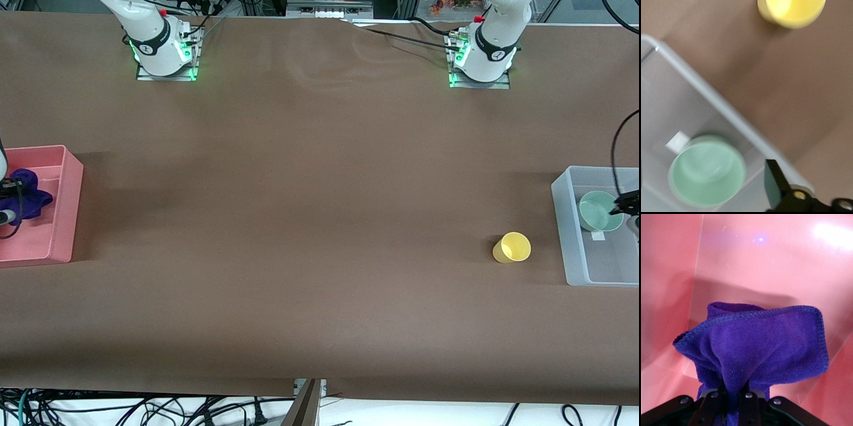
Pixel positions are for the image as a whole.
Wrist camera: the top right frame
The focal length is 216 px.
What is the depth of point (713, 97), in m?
0.26
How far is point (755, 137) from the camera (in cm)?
27.7
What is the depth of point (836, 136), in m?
0.40
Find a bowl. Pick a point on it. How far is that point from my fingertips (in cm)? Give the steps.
Where the fingertips would meet: at (703, 163), depth ~ 16.4 cm
Bowl: at (707, 171), depth ~ 39.4 cm
Ahead = object depth - fingertip depth = 39.4 - 16.4 = 23.0 cm
Right of the fingertips ~ -0.8 cm
Down from the fingertips ~ 10.3 cm
Total distance = sqrt(ahead**2 + right**2 + down**2) = sqrt(23.0**2 + (-0.8)**2 + 10.3**2) = 25.2 cm
